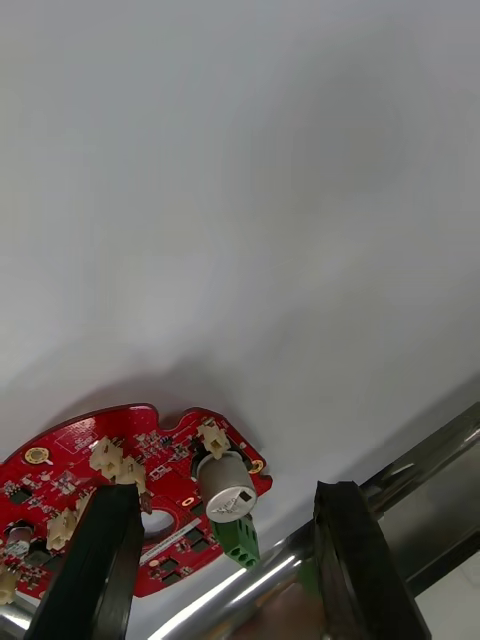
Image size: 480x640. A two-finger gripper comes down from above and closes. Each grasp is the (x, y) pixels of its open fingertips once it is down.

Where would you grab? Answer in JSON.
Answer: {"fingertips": [[163, 462], [276, 461]]}

